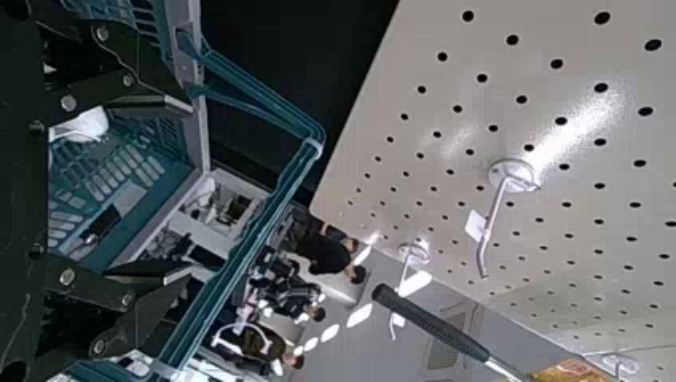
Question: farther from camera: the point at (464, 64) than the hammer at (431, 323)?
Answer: No.

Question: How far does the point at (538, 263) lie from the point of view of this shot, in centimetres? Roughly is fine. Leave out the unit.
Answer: 34

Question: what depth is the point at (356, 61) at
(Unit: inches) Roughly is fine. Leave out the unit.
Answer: 11

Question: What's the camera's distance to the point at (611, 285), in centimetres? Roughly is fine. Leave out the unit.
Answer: 32

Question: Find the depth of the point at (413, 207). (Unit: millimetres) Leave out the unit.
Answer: 350

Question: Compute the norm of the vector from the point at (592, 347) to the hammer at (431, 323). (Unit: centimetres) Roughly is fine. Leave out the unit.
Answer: 22

